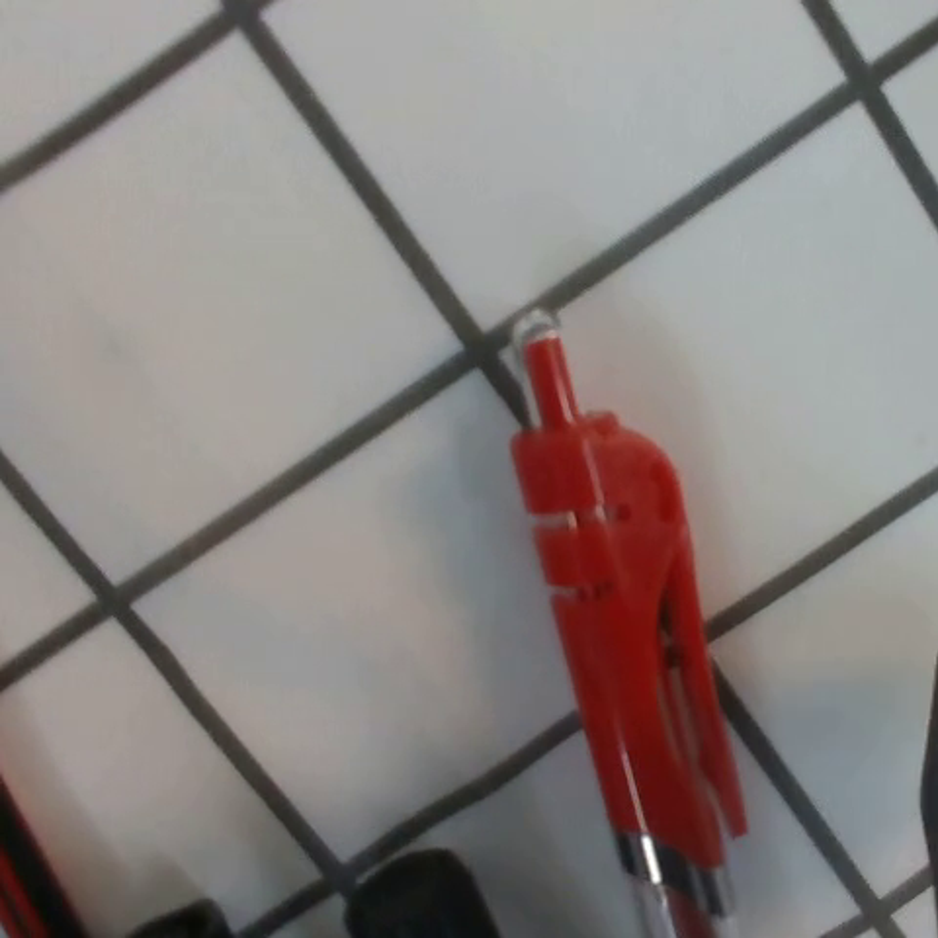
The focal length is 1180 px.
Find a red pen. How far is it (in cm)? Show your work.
Location: (600, 489)
Edge pixels: (564, 641), (698, 606)
Size in pixels = √((698 - 564)² + (641 - 606)²) = 138 px
Actual size ≈ 1.5 cm
Depth = focal length · actual size / size in pixels = 1180 · 1.5 / 138 = 12.8 cm
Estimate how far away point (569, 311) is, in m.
0.124
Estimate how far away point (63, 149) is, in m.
0.118
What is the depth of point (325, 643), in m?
0.129
